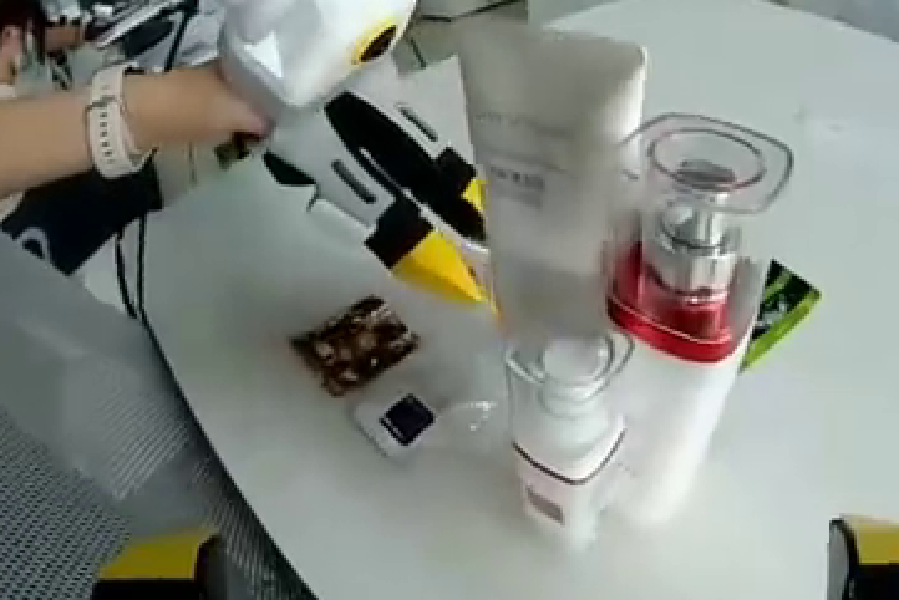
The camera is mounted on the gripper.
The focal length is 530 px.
After turning the picture upside down, would the tube at column 551, row 180 end up nearer the bottom edge than the brown snack packet at column 357, row 339?
Options: yes | no

yes

If the arm must approach the brown snack packet at column 357, row 339 from the side without crossing over the tube at column 551, row 180 in the image, should it come from the left or right?
Options: right | left

left

Scanning this photo from top to bottom, which of the tube at column 551, row 180 or the brown snack packet at column 357, row 339 do you reach last?
Options: the tube | the brown snack packet

the brown snack packet

